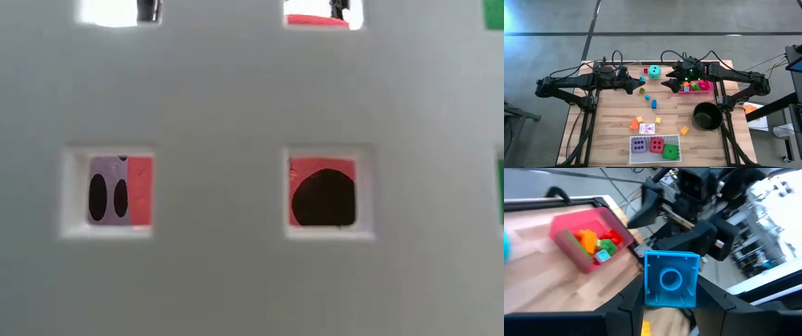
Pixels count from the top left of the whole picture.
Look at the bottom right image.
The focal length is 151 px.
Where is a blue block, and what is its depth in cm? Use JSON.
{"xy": [671, 279], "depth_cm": 10.0}
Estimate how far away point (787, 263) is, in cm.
378.1
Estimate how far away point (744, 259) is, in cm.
502.6
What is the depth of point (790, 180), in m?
3.96
